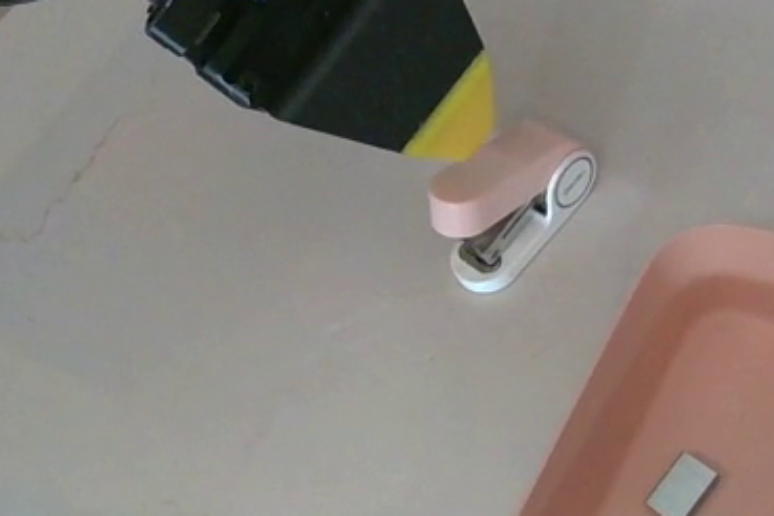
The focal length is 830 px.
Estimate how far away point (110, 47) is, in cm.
51.1
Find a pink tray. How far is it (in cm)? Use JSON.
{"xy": [766, 353], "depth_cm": 26.0}
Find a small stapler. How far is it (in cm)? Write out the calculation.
Location: (504, 200)
Edge pixels: (453, 248), (565, 137)
Apparent size = sqrt((565 - 453)**2 + (248 - 137)**2) = 158 px
True size ~ 5.9 cm
Distance from the camera = focal length * true size / apparent size = 830 * 5.9 / 158 = 31.0 cm
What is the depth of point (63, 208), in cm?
44.8
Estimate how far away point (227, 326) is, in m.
0.359
